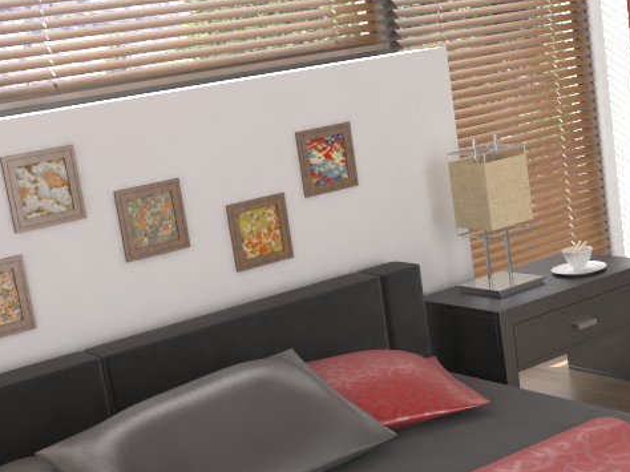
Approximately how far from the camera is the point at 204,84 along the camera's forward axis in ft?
11.9

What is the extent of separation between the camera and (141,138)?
3296 millimetres

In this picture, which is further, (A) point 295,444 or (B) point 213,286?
(B) point 213,286

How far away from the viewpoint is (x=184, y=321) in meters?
3.31

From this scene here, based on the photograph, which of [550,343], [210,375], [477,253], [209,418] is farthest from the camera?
[477,253]

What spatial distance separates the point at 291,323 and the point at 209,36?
0.98m

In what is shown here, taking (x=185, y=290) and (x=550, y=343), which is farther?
(x=550, y=343)

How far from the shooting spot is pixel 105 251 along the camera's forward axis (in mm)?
3252

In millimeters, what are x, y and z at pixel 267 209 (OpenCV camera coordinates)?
(-141, -79, 3533)

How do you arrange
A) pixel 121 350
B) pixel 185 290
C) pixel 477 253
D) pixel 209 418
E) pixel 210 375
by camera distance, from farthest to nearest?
1. pixel 477 253
2. pixel 185 290
3. pixel 121 350
4. pixel 210 375
5. pixel 209 418

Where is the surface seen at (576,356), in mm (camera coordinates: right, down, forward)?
(935, 433, 4187)

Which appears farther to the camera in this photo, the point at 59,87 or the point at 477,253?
the point at 477,253

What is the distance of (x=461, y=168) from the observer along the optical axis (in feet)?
12.2

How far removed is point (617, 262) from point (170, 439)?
75.1 inches

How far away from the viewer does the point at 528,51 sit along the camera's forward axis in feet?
14.7

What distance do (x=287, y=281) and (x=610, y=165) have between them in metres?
1.76

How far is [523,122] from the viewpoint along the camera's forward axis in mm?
4458

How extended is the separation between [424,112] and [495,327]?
0.78 m

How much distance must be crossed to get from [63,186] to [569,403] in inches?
56.8

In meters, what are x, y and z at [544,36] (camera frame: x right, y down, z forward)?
(0.88, -0.76, 4.53)

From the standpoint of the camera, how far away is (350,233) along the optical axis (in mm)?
3711

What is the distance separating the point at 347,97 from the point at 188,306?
32.8 inches

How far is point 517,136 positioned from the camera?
14.7 feet
